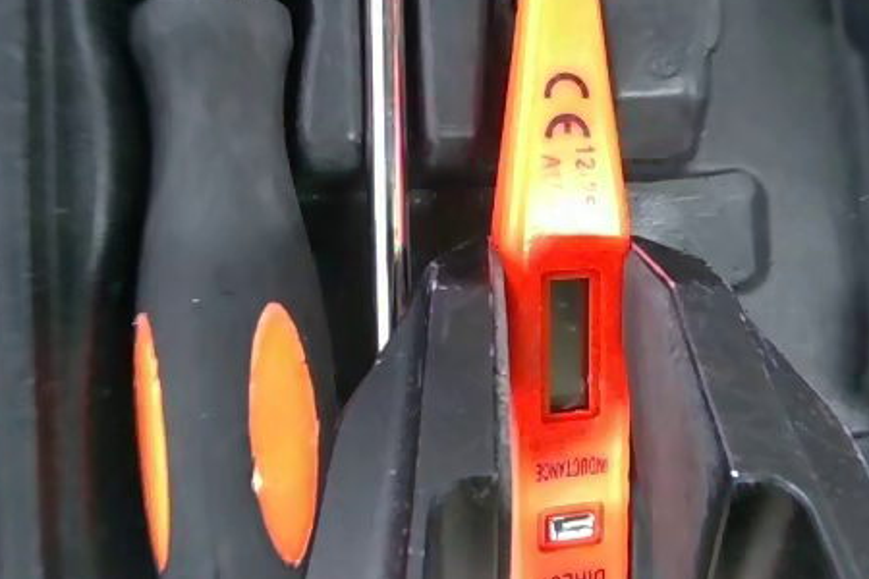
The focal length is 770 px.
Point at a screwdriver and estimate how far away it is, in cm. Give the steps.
Position in the image: (560, 234)
Endpoints: (495, 212), (626, 212)
Size in the image = 626 − 495 = 131 px
Actual size ≈ 1.6 cm
Depth = focal length × actual size ÷ size in the image = 770 × 1.6 ÷ 131 = 9.4 cm
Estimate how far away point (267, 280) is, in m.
0.093
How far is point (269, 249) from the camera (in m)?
0.093
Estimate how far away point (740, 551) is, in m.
0.062
